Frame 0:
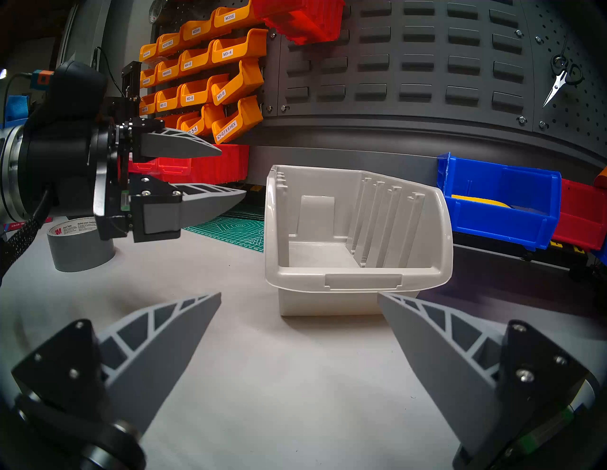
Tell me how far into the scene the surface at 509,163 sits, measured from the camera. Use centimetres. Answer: 31.1 centimetres
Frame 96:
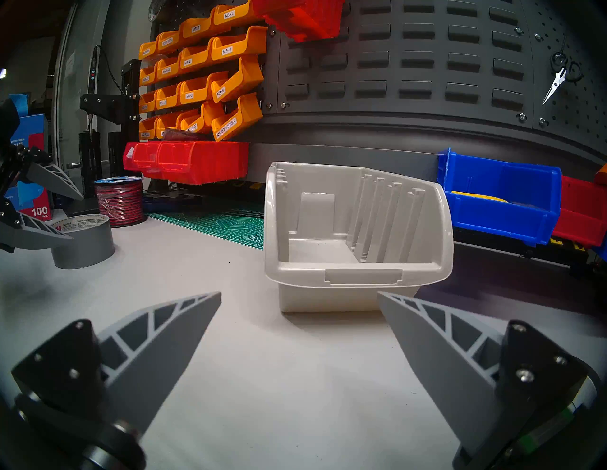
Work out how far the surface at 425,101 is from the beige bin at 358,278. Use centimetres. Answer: 33.9 centimetres
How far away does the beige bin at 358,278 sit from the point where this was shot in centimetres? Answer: 16.9 centimetres
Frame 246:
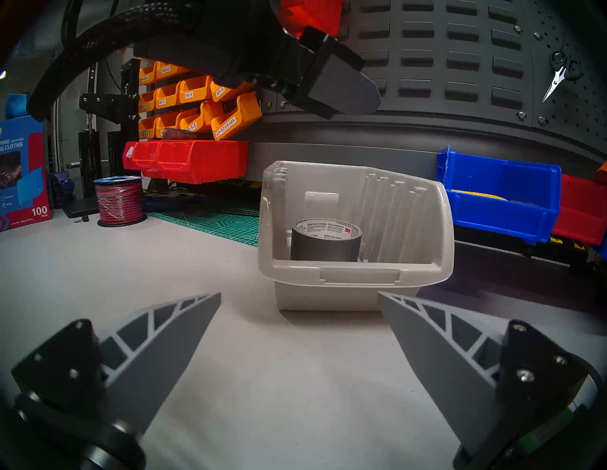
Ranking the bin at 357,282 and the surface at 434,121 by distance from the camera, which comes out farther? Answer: The surface at 434,121
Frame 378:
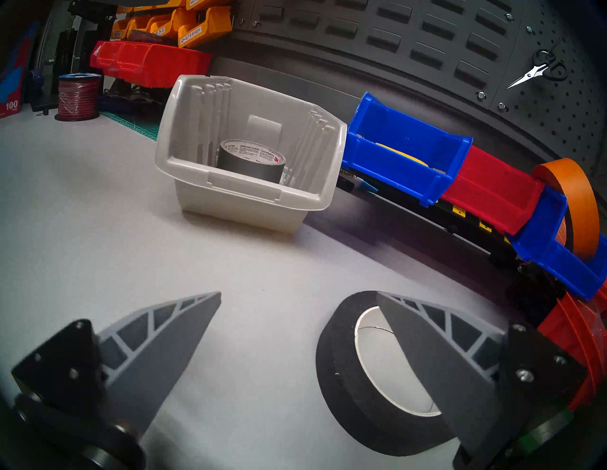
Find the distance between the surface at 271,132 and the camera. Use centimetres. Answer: 36.1 centimetres
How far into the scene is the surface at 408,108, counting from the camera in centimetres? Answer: 35.4 centimetres
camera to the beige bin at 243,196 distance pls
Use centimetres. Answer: 19.3 centimetres
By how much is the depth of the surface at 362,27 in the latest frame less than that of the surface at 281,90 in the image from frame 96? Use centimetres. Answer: 12.7 centimetres
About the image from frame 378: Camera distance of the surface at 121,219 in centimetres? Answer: 19.2 centimetres
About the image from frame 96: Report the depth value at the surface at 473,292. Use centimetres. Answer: 25.8 centimetres
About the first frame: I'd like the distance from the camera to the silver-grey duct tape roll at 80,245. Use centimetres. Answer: 24.6 centimetres
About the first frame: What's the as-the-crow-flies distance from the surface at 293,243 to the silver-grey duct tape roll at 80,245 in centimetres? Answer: 29.7 centimetres
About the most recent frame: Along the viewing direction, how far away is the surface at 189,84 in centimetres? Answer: 17.7 centimetres
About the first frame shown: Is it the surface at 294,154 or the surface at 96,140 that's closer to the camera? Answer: The surface at 96,140
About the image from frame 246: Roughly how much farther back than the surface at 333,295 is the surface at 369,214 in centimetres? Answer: 11.9 centimetres
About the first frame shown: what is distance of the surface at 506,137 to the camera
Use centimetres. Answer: 29.8 centimetres
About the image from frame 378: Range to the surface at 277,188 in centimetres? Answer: 19.5 centimetres
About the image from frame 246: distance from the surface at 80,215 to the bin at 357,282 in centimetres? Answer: 60.6 centimetres
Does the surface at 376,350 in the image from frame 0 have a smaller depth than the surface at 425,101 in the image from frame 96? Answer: Yes
